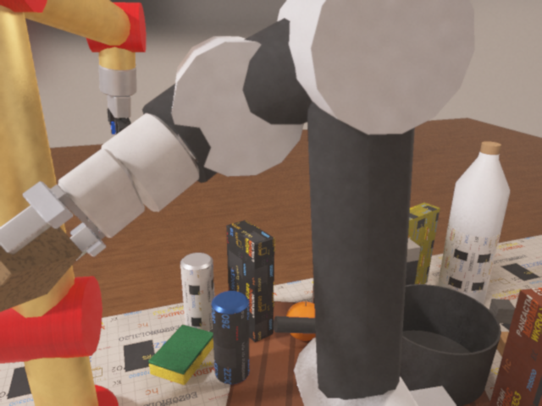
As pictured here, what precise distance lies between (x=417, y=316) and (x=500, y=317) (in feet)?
0.539

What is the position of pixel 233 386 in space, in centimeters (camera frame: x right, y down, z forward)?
(-5.6, 27.1, 65.3)

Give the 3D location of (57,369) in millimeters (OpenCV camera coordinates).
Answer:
(-238, 185, 491)

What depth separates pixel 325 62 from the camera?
0.879 feet

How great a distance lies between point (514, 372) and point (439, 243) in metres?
2.259

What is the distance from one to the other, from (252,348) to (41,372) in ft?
1.087

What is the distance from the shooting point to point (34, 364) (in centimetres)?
48.5

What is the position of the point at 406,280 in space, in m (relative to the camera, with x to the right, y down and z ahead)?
(0.234, 0.133, 0.761)

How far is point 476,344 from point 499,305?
0.129 meters

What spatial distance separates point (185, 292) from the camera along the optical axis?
2.411ft

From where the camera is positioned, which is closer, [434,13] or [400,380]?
[434,13]

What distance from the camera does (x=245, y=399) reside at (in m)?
0.630

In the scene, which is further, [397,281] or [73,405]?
[73,405]

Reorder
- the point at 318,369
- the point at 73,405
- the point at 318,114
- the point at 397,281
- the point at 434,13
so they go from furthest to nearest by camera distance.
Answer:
1. the point at 73,405
2. the point at 318,369
3. the point at 397,281
4. the point at 318,114
5. the point at 434,13

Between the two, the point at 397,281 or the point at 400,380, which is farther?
the point at 400,380

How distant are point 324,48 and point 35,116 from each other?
0.286 m

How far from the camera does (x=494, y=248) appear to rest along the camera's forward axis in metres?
0.790

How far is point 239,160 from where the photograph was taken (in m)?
0.366

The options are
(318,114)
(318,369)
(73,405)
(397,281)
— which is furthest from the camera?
(73,405)

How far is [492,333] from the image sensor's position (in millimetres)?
660

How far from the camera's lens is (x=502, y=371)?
588 mm

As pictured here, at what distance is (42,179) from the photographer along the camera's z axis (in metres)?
0.423

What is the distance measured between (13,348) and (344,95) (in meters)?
0.423
